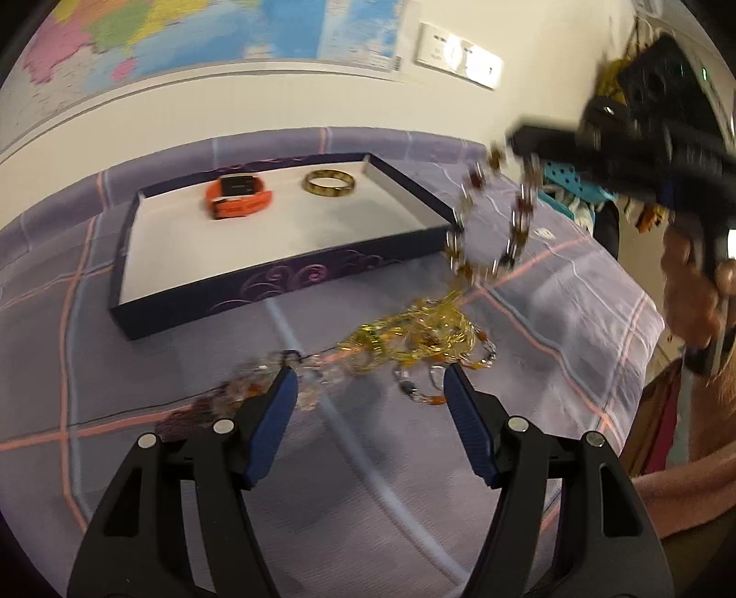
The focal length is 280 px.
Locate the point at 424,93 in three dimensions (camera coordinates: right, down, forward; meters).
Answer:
(0.103, -0.382, 0.423)

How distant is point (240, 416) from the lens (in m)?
0.080

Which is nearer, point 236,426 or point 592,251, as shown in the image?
point 236,426

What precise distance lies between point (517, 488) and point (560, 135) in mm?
132

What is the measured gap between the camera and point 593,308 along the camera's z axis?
247 millimetres

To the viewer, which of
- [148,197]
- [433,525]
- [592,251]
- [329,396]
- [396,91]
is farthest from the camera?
[396,91]

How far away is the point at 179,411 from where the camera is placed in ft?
0.385

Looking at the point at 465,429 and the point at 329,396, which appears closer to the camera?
the point at 465,429

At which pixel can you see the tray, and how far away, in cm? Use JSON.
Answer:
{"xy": [295, 276], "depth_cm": 18.4}

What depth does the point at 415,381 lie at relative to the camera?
0.161 m

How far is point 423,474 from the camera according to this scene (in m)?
0.122

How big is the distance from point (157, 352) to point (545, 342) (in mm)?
284

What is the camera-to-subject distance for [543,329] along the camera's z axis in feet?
0.690

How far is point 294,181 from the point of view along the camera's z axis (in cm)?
30.9

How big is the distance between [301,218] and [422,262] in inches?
4.75

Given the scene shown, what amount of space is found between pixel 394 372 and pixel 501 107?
709 mm

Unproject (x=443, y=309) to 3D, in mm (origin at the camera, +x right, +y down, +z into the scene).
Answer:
(54, 9, 200)

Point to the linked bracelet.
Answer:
(488, 226)

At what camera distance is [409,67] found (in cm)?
36.9
